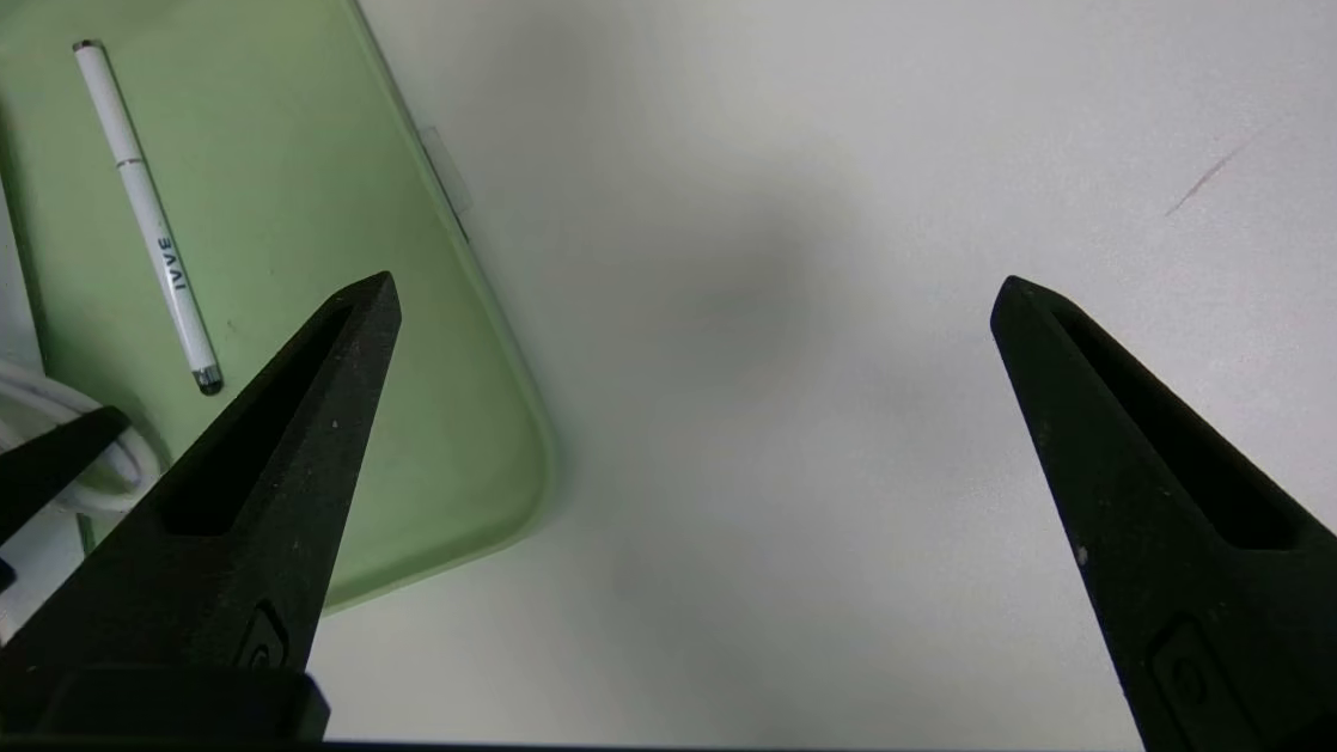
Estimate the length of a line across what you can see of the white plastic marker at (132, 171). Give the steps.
True size ≈ 13.9 cm
Endpoints: (85, 41), (214, 393)
Size in the image = √((214 - 85)² + (393 - 41)²) = 375 px
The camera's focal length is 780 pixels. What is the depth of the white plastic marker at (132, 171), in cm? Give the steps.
Distance = focal length · true size / size in the image = 780 · 13.9 / 375 = 28.9 cm
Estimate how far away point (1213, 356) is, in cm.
20.9
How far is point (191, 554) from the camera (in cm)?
6.8
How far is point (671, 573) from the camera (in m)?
0.262
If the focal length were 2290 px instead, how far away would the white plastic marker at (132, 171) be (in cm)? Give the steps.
Distance = focal length · true size / size in the image = 2290 · 13.9 / 375 = 84.9 cm
